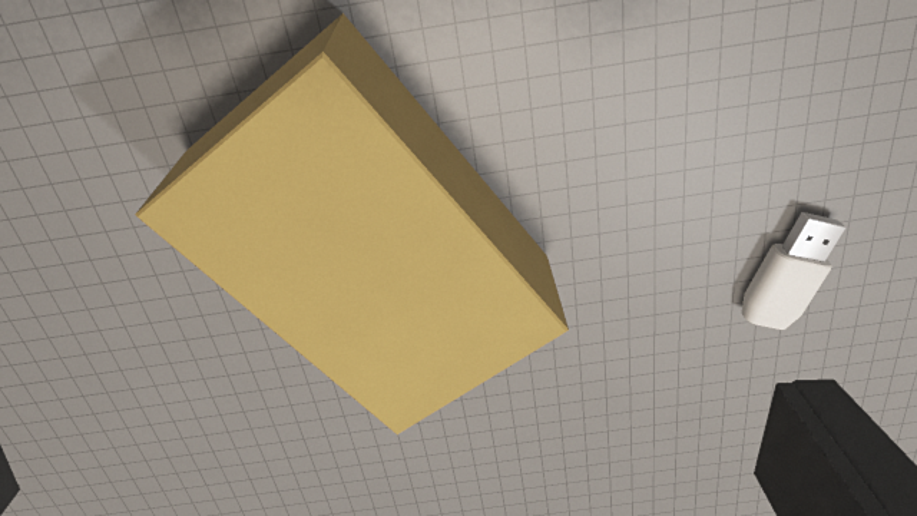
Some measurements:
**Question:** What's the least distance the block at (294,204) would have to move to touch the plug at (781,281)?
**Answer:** 6.3 cm

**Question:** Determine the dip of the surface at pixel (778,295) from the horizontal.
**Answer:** 1 degree

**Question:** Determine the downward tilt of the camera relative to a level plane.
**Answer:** 59 degrees

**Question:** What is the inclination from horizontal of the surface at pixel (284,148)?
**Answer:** 0 degrees

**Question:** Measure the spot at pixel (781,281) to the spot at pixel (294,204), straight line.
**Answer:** 14.0 cm

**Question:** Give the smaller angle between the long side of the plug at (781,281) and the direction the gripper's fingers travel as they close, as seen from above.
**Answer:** 75 degrees

